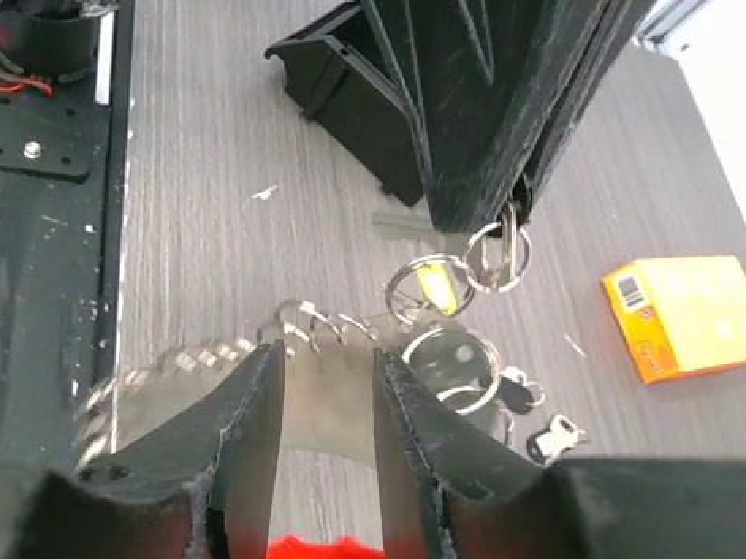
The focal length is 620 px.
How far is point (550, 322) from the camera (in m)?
0.53
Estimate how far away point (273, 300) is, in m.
0.43
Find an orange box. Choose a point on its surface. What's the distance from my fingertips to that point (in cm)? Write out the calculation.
Where the fingertips would meet: pixel (324, 362), depth ≈ 14.9 cm
Orange box: pixel (691, 315), depth ≈ 54.1 cm
Forward = object depth - fingertip depth = 54.1 - 14.9 = 39.2 cm
Right of the fingertips ≈ 31.4 cm
Down from the fingertips ≈ 0.7 cm
Distance = sqrt(forward^2 + right^2 + down^2) = sqrt(39.2^2 + 31.4^2 + 0.7^2) = 50.2 cm
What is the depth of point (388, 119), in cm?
46.3
